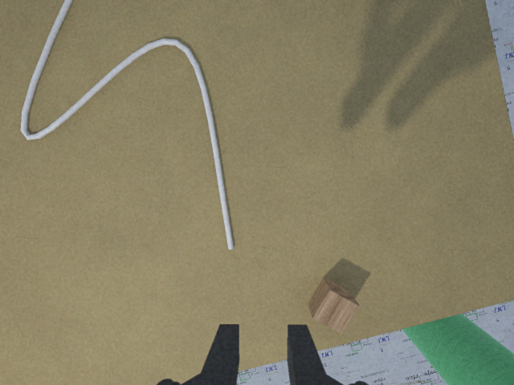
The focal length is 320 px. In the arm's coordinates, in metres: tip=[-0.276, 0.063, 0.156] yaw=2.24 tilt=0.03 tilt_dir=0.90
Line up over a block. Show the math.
Block: pixel (332, 305)
Spot straight below the gripper: (262, 252)
Offset right in the image ≈ 0.059 m
Offset up in the image ≈ -0.038 m
Image right, in the arm's axes = (cos(yaw), sin(yaw)) = (cos(2.24), sin(2.24)) = (-0.620, 0.784)
Image up, in the arm's axes = (-sin(yaw), cos(yaw)) = (-0.784, -0.620)
Move = offset right × image right + offset up × image up = 0.059 × (-0.620, 0.784) + (-0.038) × (-0.784, -0.620) = (-0.007, 0.070) m
New position = tip + move = (-0.276, 0.063) + (-0.007, 0.070) = (-0.283, 0.133) m
Length of the move = √((-0.007)² + 0.070²) = 0.070 m
Lined up before the move (within 0.02 m)? 0.070 ≥ 0.02, so no
